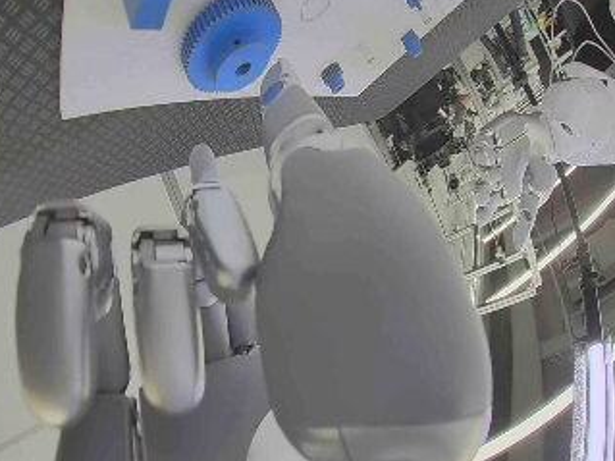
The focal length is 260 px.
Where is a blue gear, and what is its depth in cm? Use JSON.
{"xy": [228, 45], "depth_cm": 12.5}
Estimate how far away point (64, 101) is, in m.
0.107
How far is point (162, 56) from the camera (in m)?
0.129
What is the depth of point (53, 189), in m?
0.160
